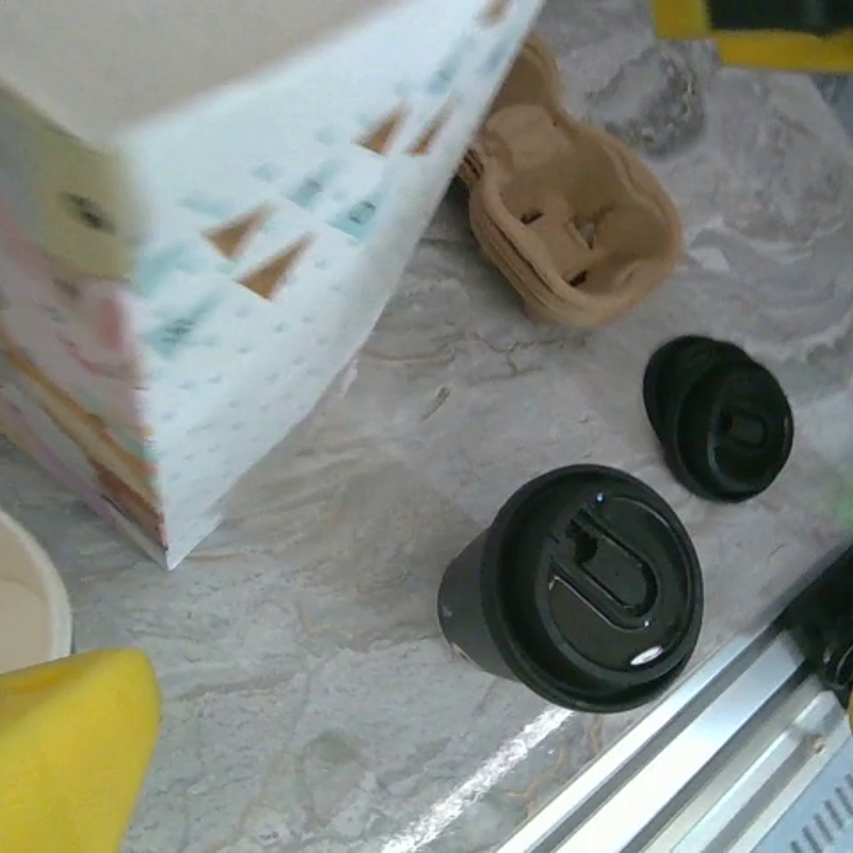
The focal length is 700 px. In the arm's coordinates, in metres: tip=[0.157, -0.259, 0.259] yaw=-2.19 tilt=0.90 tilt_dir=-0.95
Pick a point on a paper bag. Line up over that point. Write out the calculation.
Paper bag: pixel (185, 267)
Going straight down, the gripper lands at: (292, 702)
Gap right in the image ≈ -0.048 m
Gap up in the image ≈ 0.058 m
Image right, in the arm's axes = (cos(yaw), sin(yaw)) = (cos(-2.19), sin(-2.19)) = (-0.580, -0.814)
Image up, in the arm's axes = (-sin(yaw), cos(yaw)) = (0.814, -0.580)
Move = gap right · image right + gap up · image up = -0.048 · (-0.580, -0.814) + 0.058 · (0.814, -0.580) = (0.075, 0.005) m
Target = tip + move = (0.157, -0.259) + (0.075, 0.005) = (0.232, -0.254) m
Length of the move = √(0.075² + 0.005²) = 0.075 m
Lined up to begin with (within 0.02 m)? 0.075 ≥ 0.02, so no
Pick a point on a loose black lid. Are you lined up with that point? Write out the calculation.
Loose black lid: pixel (725, 422)
Going straight down, the gripper lands at: (292, 702)
Gap right in the image ≈ 0.221 m
Gap up in the image ≈ 0.151 m
Image right, in the arm's axes = (cos(yaw), sin(yaw)) = (cos(-2.19), sin(-2.19)) = (-0.580, -0.814)
Image up, in the arm's axes = (-sin(yaw), cos(yaw)) = (0.814, -0.580)
Move = gap right · image right + gap up · image up = 0.221 · (-0.580, -0.814) + 0.151 · (0.814, -0.580) = (-0.005, -0.267) m
Target = tip + move = (0.157, -0.259) + (-0.005, -0.267) = (0.152, -0.526) m
Length of the move = √((-0.005)² + (-0.267)²) = 0.267 m
Lined up (within 0.02 m)? 0.267 ≥ 0.02, so no
